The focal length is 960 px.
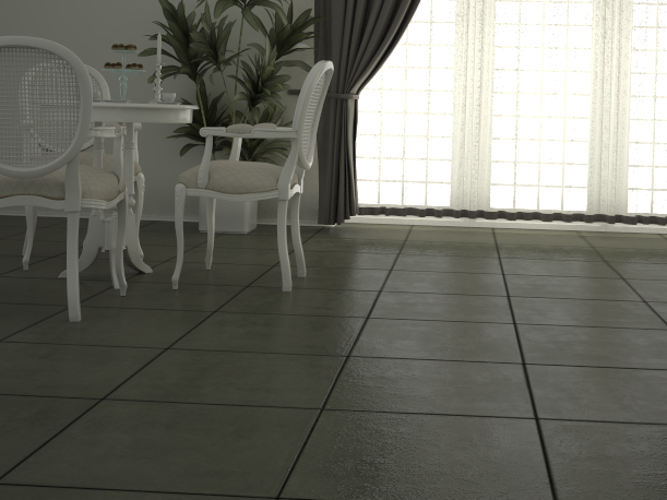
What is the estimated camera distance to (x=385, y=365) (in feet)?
10.5

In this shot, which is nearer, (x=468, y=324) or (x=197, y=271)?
(x=468, y=324)

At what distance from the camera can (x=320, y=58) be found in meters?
6.64

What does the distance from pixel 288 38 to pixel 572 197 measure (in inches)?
88.3

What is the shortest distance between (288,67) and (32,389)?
14.2 ft

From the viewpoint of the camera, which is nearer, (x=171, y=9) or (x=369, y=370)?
(x=369, y=370)

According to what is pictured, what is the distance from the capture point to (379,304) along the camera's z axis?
13.8ft

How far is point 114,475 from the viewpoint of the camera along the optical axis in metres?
2.26

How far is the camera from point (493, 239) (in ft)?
21.0

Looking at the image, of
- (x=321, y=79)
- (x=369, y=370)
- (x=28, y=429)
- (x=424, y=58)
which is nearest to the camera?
(x=28, y=429)

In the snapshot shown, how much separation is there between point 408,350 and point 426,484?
3.93ft

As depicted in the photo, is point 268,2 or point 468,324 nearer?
point 468,324

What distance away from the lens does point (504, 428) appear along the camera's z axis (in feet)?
8.49

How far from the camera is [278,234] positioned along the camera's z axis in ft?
14.6

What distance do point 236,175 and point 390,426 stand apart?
80.6 inches

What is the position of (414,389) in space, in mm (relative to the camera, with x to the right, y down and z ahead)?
(243, 409, 2939)

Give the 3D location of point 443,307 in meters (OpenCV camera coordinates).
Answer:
(0.47, 0.24, 4.15)

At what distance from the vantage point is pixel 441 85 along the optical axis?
6653 mm

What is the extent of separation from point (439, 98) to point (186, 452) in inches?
184

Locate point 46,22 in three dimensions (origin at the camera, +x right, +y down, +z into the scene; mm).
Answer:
(-2092, -1659, 7055)

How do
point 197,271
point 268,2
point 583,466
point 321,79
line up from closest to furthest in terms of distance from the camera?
point 583,466, point 321,79, point 197,271, point 268,2

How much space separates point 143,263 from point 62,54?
1519 millimetres

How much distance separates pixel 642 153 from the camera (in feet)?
21.6
